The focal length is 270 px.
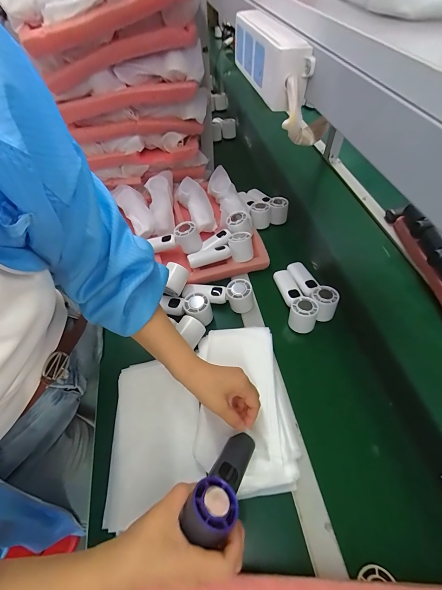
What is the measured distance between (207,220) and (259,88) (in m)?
0.40

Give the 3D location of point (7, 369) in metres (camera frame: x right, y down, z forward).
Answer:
(-0.196, 0.068, 0.248)

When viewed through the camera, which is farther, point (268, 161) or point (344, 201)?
point (268, 161)

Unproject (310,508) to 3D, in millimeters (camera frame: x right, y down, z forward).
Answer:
(130, 308, 390)

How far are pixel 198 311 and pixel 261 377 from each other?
0.561ft

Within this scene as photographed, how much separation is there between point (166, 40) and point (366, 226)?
2.266 ft

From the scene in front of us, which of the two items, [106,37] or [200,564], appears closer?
[200,564]

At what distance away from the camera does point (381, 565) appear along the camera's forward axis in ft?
1.16

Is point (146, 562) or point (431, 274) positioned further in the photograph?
point (431, 274)

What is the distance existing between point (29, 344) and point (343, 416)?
1.630 feet

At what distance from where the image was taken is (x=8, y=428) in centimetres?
33.2

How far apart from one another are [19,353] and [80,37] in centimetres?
60.9

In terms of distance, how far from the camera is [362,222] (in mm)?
832

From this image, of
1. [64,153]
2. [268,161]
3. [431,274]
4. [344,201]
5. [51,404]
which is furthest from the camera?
[268,161]

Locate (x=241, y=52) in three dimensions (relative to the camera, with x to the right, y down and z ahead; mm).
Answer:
(25, -290, 322)

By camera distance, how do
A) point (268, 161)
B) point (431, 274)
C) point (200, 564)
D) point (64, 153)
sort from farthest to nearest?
point (268, 161) → point (431, 274) → point (200, 564) → point (64, 153)

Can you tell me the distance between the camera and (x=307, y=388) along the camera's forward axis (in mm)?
523

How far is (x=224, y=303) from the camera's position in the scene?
0.59m

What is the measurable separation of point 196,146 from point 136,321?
550mm

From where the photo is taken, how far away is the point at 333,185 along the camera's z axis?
0.88 m

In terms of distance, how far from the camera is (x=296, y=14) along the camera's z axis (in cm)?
25.7

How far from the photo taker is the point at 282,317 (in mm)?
597

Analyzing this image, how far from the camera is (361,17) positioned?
0.22m
